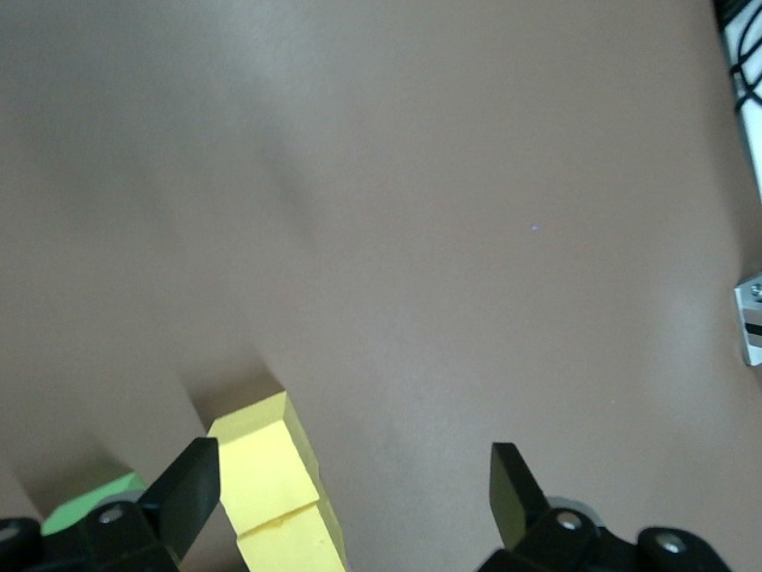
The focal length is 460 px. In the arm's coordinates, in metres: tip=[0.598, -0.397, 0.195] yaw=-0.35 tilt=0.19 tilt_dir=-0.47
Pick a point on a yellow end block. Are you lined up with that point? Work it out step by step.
Yellow end block: pixel (268, 464)
Spot straight below the gripper: (324, 343)
Gap right in the picture ≈ -0.043 m
Gap up in the picture ≈ -0.064 m
Picture right, in the arm's axes = (cos(yaw), sin(yaw)) = (cos(-0.35), sin(-0.35)) = (0.939, -0.343)
Picture up, in the arm's axes = (-sin(yaw), cos(yaw)) = (0.343, 0.939)
Move = gap right · picture right + gap up · picture up = -0.043 · (0.939, -0.343) + (-0.064) · (0.343, 0.939) = (-0.062, -0.045) m
New position = tip + move = (0.598, -0.397) + (-0.062, -0.045) = (0.536, -0.442) m
Length of the move = √((-0.062)² + (-0.045)²) = 0.077 m
Lined up (within 0.02 m)? 0.077 ≥ 0.02, so no
